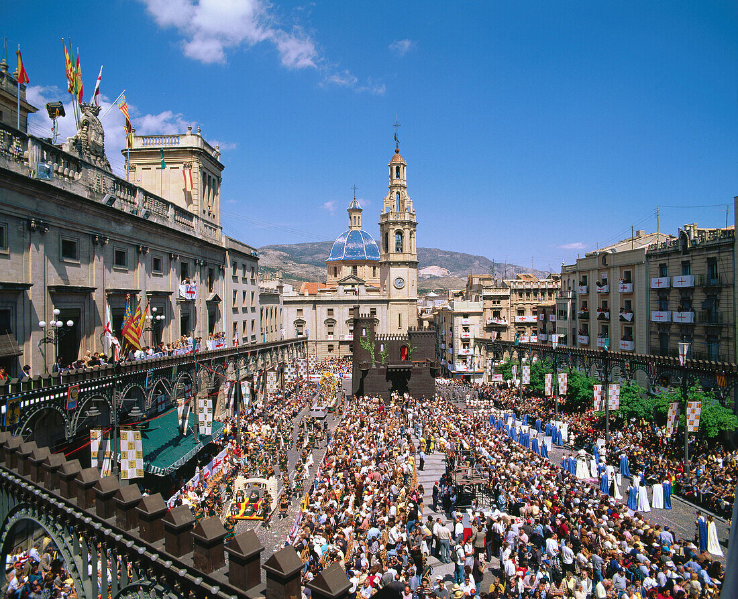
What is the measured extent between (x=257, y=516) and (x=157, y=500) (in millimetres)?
14850

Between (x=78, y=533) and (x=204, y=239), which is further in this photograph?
(x=204, y=239)

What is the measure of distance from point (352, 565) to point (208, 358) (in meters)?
15.8

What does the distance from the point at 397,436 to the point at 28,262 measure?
18.6 metres

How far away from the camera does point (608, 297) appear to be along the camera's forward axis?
4516cm

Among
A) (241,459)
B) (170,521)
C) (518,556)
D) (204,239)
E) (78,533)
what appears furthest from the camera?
(204,239)

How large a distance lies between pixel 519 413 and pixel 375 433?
13264mm

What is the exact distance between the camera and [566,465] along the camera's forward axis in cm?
2223

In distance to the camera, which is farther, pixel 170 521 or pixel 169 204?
pixel 169 204

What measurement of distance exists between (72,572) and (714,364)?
2711 centimetres

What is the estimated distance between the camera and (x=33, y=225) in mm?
16312

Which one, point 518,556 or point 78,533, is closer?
point 78,533

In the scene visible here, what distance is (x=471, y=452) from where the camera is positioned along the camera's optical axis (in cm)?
2228

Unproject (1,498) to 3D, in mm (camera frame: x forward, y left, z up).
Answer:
(6520, 5236, -2840)

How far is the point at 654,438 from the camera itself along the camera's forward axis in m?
25.8

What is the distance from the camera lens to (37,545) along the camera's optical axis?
1388cm

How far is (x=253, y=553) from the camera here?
3430 mm

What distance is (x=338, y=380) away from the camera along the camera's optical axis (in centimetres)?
5197

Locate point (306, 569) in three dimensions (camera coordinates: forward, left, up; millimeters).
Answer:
(12266, 1661, -7247)

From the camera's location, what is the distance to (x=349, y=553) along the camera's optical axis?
1315cm

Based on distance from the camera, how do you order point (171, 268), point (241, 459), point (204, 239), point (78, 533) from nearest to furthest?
point (78, 533) < point (241, 459) < point (171, 268) < point (204, 239)

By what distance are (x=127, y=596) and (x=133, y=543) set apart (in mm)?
605

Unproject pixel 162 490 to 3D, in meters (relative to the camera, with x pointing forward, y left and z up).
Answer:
(19.78, 8.91, -8.24)
